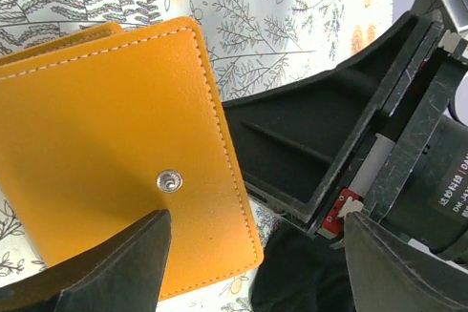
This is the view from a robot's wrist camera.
Suppose the right side of the image were blacked out. Would the orange-tan wallet be hidden?
no

Sweeping left in the camera image, does the gripper travel away from or toward the orange-tan wallet?
toward

